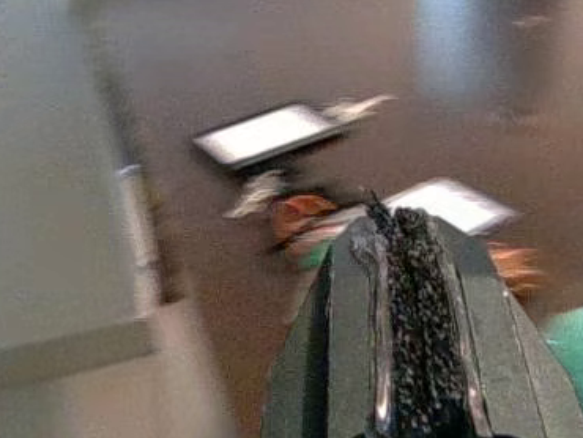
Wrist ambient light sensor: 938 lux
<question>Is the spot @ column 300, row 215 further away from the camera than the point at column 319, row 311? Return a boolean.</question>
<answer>True</answer>
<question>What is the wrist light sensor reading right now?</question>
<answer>The wrist ambient light sensor reads 938 lux.</answer>
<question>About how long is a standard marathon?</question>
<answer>About 42.2 kilometres.</answer>
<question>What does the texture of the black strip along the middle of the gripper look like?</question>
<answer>It looks rough and grainy, with small light specks all over it.</answer>
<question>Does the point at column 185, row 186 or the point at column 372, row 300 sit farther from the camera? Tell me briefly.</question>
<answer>The point at column 185, row 186, it's more distant.</answer>
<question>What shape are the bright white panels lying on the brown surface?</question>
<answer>They look like four-sided, roughly rectangular panels.</answer>
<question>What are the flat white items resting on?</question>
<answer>A dark brown surface.</answer>
